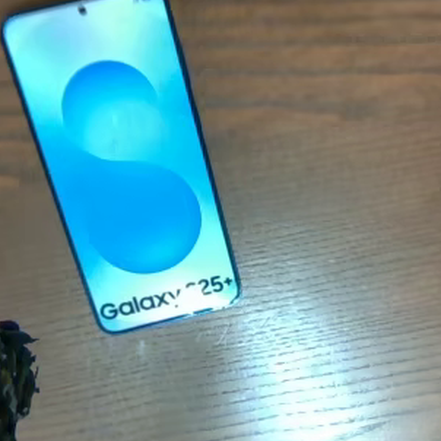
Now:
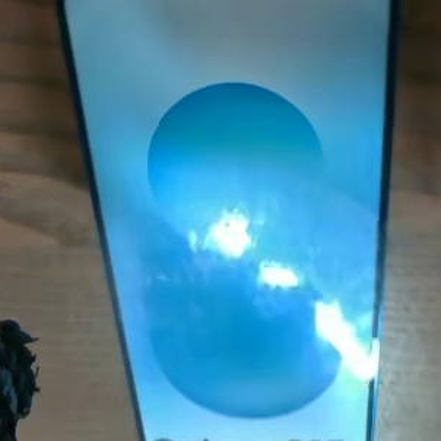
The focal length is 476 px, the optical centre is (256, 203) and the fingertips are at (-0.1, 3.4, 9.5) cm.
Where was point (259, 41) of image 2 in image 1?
[107, 38]
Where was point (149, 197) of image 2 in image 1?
[68, 134]
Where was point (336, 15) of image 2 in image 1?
[142, 20]
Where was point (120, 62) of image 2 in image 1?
[39, 61]
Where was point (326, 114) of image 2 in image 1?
[149, 69]
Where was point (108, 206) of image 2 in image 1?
[47, 151]
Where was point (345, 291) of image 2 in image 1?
[189, 170]
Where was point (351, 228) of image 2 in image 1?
[183, 131]
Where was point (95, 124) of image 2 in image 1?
[32, 103]
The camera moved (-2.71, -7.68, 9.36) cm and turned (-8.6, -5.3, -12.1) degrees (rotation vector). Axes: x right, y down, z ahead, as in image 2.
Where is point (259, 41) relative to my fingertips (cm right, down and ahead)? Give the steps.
Same point in image 1: (107, 38)
Lens distortion: small
Without the rotation = (107, 38) rotated by (8.6, 5.3, 12.1) degrees = (192, -67)
Disparity in y = -67 − 41 = -108 px
Pixels from centre = -67 − 203 = -270 px
Depth = (focal length × move down − pixels from centre × move ahead) ÷ disparity = (476 × (-7.68) − (-270) × 9.36) ÷ (-108) = (-3655.68 − (-2527.2)) ÷ (-108) = -1128.48 ÷ (-108) = 10.4 cm
Right of the camera = (x − centre x) × depth ÷ focal length = (259 − 256) × 10.4 ÷ 476 = 0.1 cm
Down from the camera = (y − centre y) × depth ÷ focal length = (41 − 203) × 10.4 ÷ 476 = -3.5 cm
From the fingertips = (right, down, depth) − fingertips = (0.1, -3.5, 10.4) − (-0.1, 3.4, 9.5) = (0.2, -6.9, 0.9) cm
Between the fingers? no
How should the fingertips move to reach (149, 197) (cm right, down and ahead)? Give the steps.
Same point in image 1: (68, 134)
Lens distortion: small
Without the rotation = (68, 134) rotated by (8.6, 5.3, 12.1) degrees = (137, 28)
Disparity in y = 28 − 197 = -169 px
Pixels from centre = 28 − 203 = -175 px
Depth = (focal length × move down − pixels from centre × move ahead) ÷ disparity = (476 × (-7.68) − (-175) × 9.36) ÷ (-169) = (-3655.68 − (-1638)) ÷ (-169) = -2017.68 ÷ (-169) = 11.9 cm
Right of the camera = (x − centre x) × depth ÷ focal length = (149 − 256) × 11.9 ÷ 476 = -2.7 cm
Down from the camera = (y − centre y) × depth ÷ focal length = (197 − 203) × 11.9 ÷ 476 = -0.2 cm
From the fingertips = (right, down, depth) − fingertips = (-2.7, -0.2, 11.9) − (-0.1, 3.4, 9.5) = (-2.6, -3.6, 2.4) cm
Between the fingers? no
